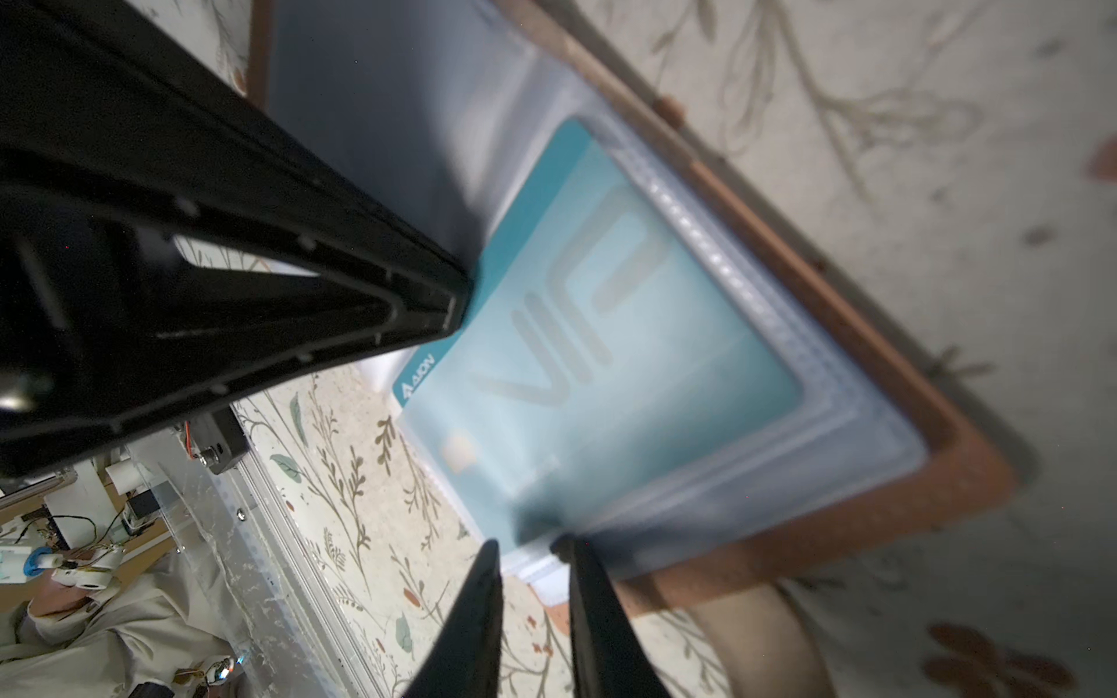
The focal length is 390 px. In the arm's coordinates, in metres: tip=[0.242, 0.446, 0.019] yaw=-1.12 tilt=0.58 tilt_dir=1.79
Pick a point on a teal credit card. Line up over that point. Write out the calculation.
Teal credit card: at (603, 374)
Where the gripper would land: (555, 548)
Error right in the image: about 0.010 m
Error up in the image: about 0.048 m
Image right, in the arm's axes = (cos(yaw), sin(yaw)) = (cos(-1.12), sin(-1.12)) = (0.436, -0.900)
Image up, in the arm's axes = (-sin(yaw), cos(yaw)) = (0.900, 0.436)
Move = error right * image right + error up * image up = 0.010 * (0.436, -0.900) + 0.048 * (0.900, 0.436) = (0.048, 0.012) m
Target = tip + move = (0.242, 0.446) + (0.048, 0.012) = (0.290, 0.458) m
Length of the move = sqrt(0.048^2 + 0.012^2) = 0.049 m
Already lined up (within 0.02 m)? 0.049 >= 0.02, so no
